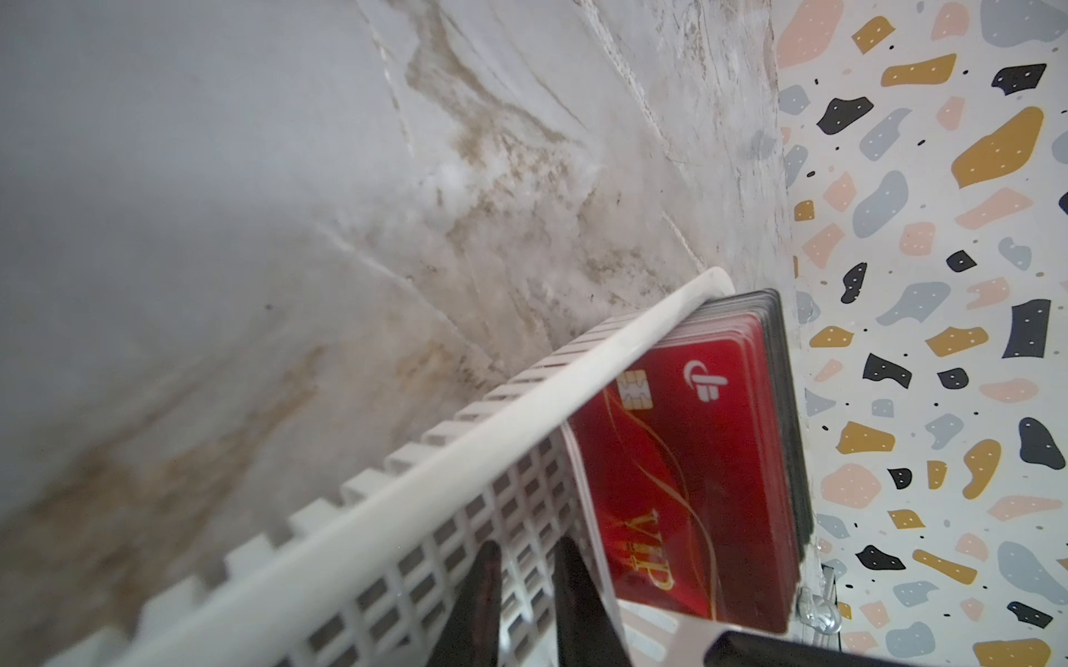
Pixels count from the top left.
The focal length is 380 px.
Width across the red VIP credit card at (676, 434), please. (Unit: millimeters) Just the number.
52
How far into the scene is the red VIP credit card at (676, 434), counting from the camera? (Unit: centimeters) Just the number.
9.8
